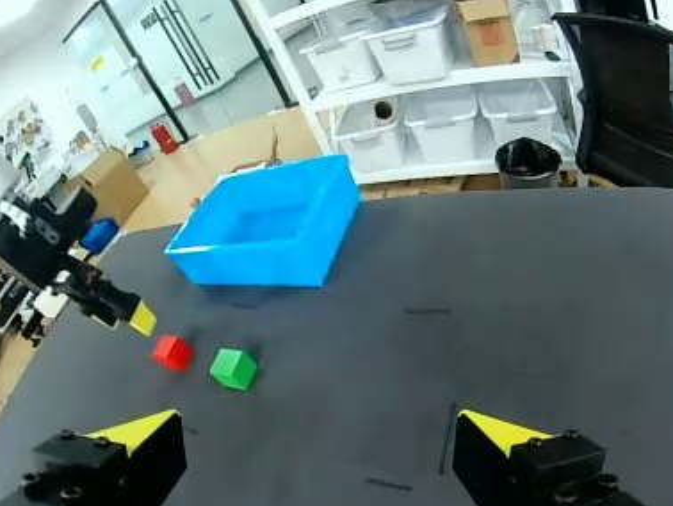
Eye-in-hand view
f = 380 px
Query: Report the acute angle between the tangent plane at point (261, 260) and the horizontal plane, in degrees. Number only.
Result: 87
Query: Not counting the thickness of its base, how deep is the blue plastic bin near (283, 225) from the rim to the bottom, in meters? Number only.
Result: 0.070
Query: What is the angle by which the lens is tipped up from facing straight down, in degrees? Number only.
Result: 53
